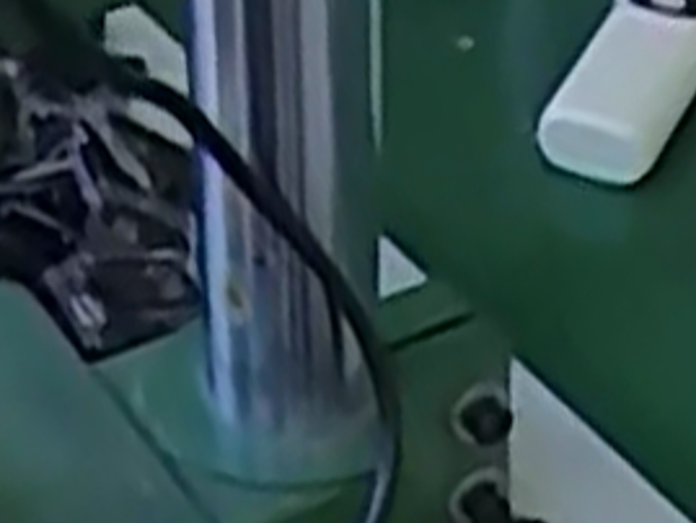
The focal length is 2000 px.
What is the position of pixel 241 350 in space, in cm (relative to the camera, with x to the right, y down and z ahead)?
(-2.7, 2.2, 50.4)

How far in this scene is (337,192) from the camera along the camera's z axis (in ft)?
1.560

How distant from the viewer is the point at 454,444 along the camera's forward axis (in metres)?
0.537

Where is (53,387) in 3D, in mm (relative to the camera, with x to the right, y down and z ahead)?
(-79, 34, 541)

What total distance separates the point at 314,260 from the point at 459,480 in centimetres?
9.2

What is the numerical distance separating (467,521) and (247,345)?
98 millimetres

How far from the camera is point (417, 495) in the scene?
521mm

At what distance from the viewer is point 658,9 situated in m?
0.729

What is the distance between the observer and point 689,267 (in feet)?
2.395

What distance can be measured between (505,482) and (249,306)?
0.340 feet

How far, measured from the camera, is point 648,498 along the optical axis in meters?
0.559

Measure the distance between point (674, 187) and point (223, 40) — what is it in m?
0.300

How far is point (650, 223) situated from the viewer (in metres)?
0.713

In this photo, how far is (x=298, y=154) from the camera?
465 mm

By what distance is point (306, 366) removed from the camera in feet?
1.648

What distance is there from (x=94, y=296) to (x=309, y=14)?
196 millimetres

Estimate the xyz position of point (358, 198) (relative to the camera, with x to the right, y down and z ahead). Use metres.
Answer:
(0.003, -0.015, 0.481)
